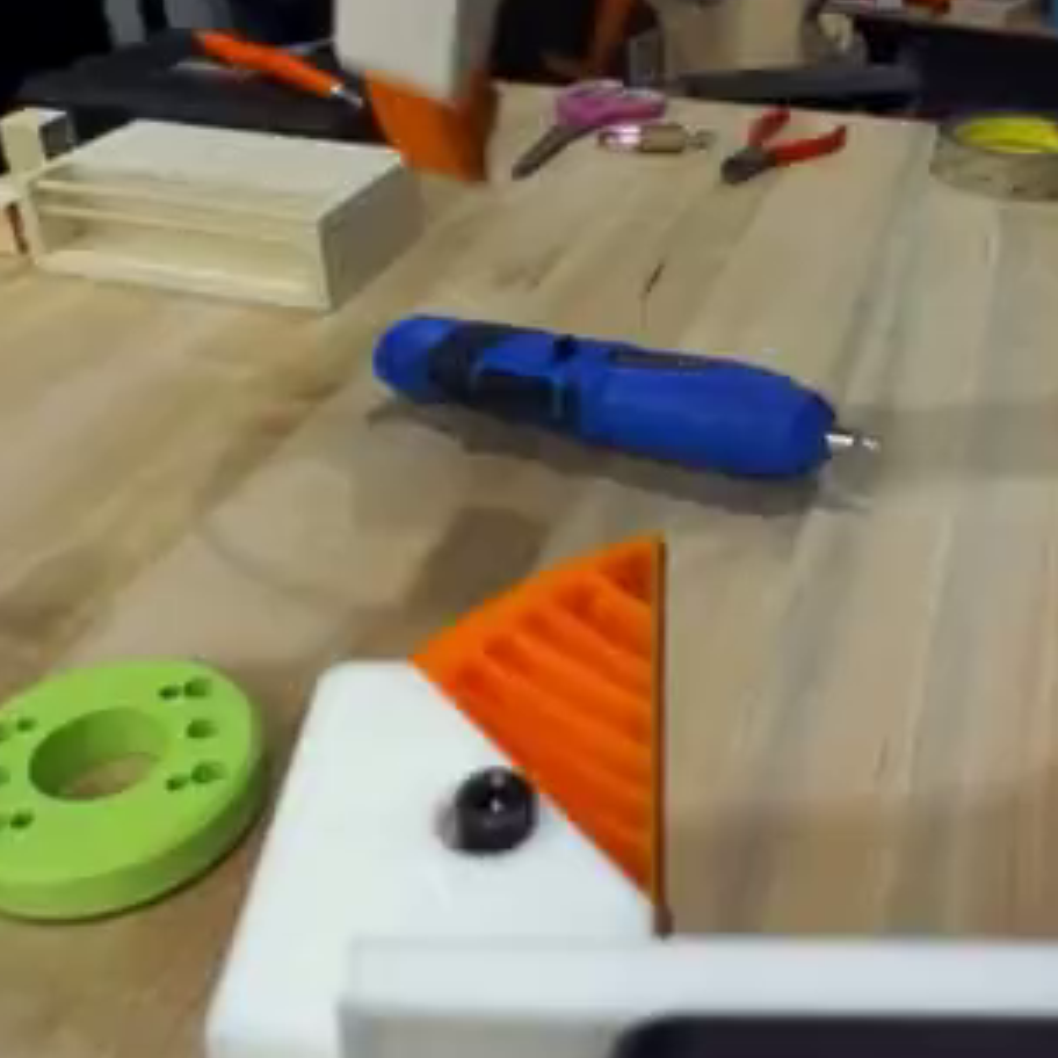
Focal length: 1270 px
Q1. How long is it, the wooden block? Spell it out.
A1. Twenty-one centimetres.

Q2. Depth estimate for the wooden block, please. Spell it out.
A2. Sixty-six centimetres.

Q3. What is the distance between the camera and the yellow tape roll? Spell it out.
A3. Seventy-nine centimetres.

